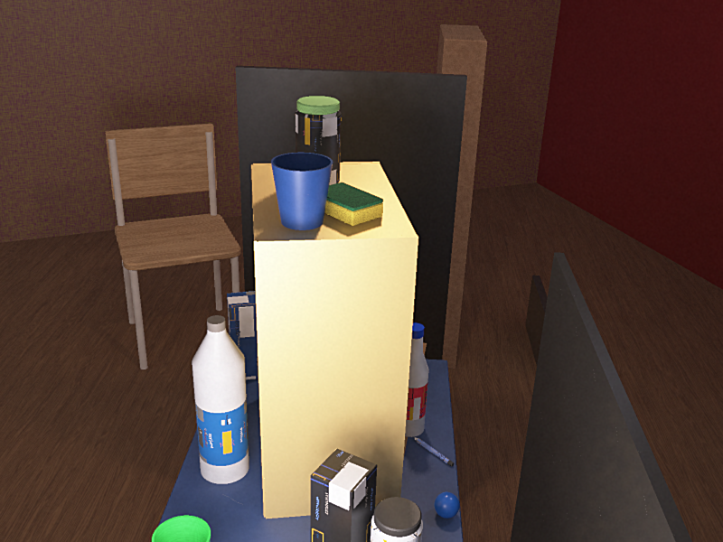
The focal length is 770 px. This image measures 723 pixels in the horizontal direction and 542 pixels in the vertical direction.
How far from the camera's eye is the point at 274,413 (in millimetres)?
1203

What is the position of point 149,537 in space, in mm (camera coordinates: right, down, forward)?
(-616, 774, 2231)

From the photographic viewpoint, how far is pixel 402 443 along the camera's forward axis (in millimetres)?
1265

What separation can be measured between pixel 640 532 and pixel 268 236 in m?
0.646

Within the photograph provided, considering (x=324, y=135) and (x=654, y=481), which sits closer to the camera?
(x=654, y=481)

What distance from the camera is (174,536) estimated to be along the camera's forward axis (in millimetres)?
1152

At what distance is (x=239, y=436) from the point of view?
1.342 m

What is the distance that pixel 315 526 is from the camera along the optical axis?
1120 millimetres

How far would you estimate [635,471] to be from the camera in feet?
3.451

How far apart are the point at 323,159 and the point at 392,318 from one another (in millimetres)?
259

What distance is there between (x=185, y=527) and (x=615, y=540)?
2.092 feet

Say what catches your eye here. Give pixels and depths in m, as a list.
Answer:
- sponge (352, 204): 1.133 m
- jar (319, 129): 1.224 m
- pen (434, 452): 1.454 m
- box (244, 328): 1.609 m

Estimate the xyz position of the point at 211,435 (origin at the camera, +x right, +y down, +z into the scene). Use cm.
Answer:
(-26.0, 28.5, 132.4)

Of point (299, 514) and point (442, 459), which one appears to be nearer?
point (299, 514)

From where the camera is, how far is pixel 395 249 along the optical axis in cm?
110.8

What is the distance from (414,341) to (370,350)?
26.4cm

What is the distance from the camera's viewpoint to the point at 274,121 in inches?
70.79

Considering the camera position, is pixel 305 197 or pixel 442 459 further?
pixel 442 459
